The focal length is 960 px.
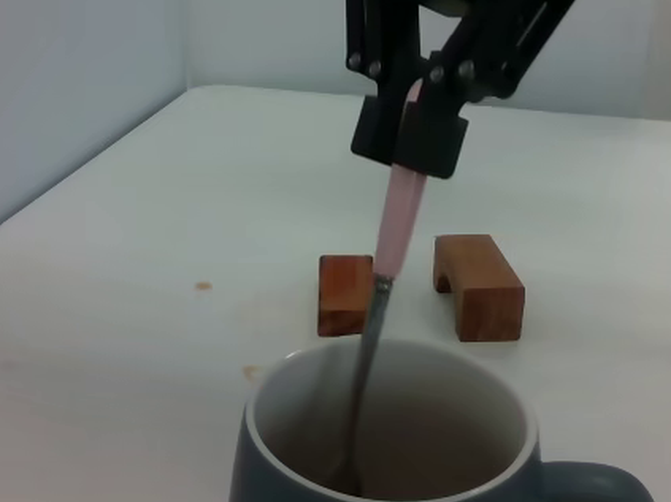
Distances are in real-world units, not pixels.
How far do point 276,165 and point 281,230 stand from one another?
0.362 feet

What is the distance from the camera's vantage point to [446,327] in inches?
19.19

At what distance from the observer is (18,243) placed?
565mm

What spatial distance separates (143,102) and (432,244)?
323 millimetres

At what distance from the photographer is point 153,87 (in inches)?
31.42

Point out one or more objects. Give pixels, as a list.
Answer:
- pink spoon (398, 211)

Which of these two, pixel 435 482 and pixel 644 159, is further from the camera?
pixel 644 159

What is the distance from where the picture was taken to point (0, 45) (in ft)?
1.872

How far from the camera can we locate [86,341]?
1.533ft

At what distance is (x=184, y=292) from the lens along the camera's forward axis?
20.28 inches

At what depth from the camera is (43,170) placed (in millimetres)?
638

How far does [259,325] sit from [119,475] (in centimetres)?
12.6

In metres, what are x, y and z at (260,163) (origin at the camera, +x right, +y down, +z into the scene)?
(-0.054, -0.063, 0.690)

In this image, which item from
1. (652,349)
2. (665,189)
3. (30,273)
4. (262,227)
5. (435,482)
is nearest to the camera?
(435,482)

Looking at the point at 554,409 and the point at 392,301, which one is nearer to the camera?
the point at 554,409

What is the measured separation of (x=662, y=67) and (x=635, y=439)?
7.362ft

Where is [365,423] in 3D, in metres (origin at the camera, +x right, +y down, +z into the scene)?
(0.009, 0.055, 0.310)

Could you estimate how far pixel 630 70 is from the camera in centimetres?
81.9
